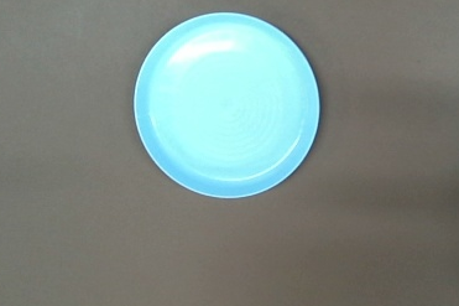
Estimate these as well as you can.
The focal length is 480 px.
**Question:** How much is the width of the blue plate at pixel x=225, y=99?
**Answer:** 18.5 cm

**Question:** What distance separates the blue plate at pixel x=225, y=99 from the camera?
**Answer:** 49.2 cm

